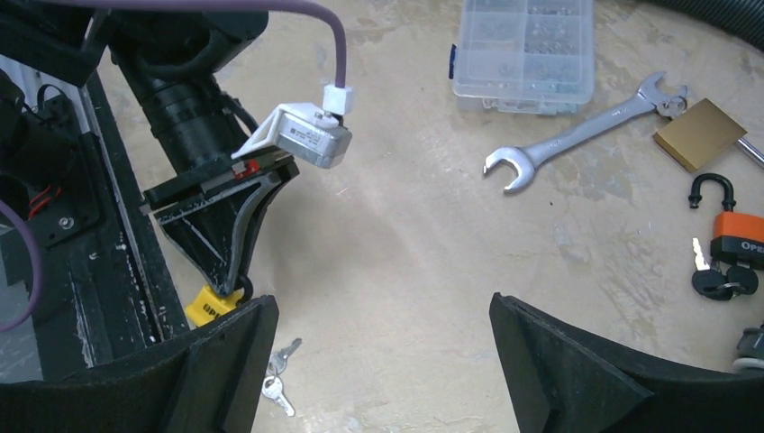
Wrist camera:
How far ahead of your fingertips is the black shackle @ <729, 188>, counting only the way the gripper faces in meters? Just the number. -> 0.201
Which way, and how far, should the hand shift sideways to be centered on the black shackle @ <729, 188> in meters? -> right by 0.324
